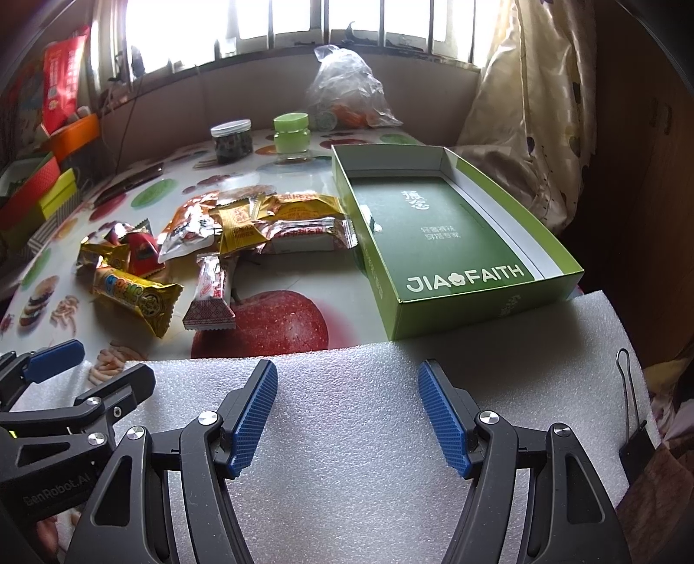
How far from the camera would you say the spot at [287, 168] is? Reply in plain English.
Looks like 32 cm.
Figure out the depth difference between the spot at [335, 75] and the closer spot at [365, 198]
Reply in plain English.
Something like 15 cm.
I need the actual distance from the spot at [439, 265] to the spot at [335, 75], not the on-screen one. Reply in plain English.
That's roughly 48 cm.
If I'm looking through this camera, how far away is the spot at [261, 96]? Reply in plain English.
Its depth is about 50 cm.
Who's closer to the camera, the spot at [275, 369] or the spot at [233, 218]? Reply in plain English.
The spot at [275, 369] is closer.
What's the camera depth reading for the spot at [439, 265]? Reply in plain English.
It's 18 cm away.
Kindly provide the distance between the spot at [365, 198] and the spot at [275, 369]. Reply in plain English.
Looks like 19 cm.
